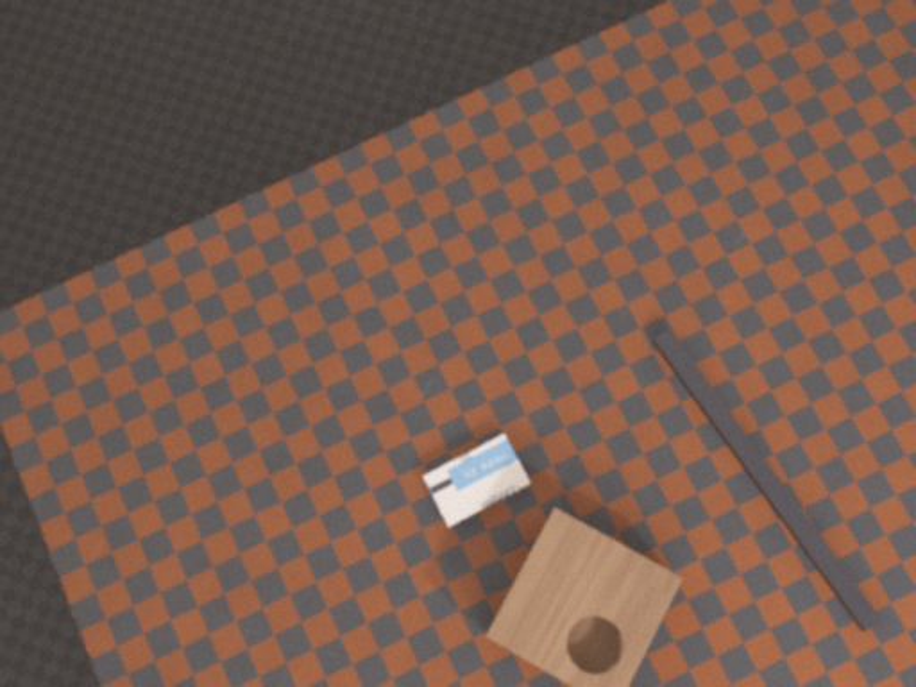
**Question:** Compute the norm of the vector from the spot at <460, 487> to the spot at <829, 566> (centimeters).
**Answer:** 25 cm

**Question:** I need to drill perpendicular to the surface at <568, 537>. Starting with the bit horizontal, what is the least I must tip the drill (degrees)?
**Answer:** 90 degrees

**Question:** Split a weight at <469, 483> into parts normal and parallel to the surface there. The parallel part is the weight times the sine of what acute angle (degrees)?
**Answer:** 0 degrees

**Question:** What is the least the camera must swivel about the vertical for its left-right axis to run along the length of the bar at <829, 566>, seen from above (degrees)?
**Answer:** 57 degrees

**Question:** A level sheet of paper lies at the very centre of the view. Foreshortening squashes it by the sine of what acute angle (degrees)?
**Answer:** 76 degrees

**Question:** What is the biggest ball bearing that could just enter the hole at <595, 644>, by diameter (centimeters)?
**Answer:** 4 cm

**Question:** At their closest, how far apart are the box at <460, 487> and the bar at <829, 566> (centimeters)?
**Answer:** 12 cm

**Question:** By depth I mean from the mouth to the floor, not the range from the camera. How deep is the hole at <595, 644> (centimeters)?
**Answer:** 2 cm

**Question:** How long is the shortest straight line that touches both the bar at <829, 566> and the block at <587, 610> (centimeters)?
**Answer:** 8 cm

